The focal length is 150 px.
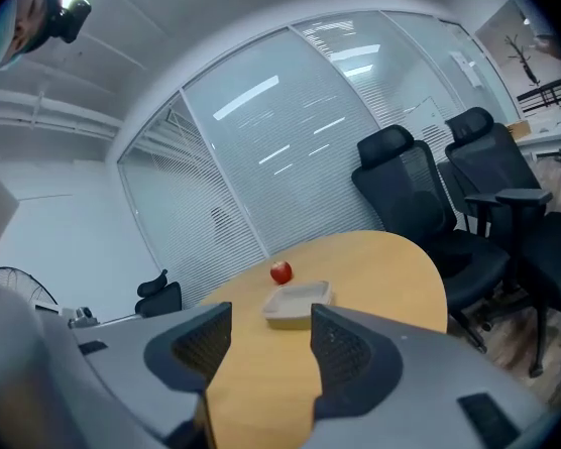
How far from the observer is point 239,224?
3.525 ft

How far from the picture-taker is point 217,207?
3.528 feet

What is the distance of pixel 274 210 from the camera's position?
1.035 metres

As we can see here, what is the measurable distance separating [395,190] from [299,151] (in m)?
0.637

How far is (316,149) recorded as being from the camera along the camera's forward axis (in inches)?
37.14

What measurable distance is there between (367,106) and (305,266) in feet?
3.766

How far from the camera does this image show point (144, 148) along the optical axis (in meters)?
1.078

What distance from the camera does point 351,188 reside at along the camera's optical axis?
0.957 metres

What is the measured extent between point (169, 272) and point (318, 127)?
1794mm

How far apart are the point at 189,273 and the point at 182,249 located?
235 mm

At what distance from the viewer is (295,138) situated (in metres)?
0.944

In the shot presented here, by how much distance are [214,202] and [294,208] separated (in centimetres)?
59.1

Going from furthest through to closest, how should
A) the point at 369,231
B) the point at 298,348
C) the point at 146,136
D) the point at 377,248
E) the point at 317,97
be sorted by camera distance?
the point at 146,136 > the point at 317,97 > the point at 369,231 > the point at 377,248 > the point at 298,348

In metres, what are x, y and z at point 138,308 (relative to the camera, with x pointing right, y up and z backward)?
(-1.180, -0.716, -0.874)

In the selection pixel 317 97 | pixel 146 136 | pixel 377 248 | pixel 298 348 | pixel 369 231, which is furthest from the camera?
pixel 146 136

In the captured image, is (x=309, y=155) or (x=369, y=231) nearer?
(x=369, y=231)

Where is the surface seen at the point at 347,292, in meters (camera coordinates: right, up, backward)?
(0.168, -0.166, -0.347)

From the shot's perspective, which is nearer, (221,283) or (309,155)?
(309,155)

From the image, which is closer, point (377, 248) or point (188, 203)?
point (377, 248)

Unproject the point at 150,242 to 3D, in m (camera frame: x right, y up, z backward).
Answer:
(-1.295, -0.183, -1.219)

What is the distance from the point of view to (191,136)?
1014 mm

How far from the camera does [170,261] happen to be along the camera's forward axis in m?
1.218

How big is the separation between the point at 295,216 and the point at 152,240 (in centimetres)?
138.5
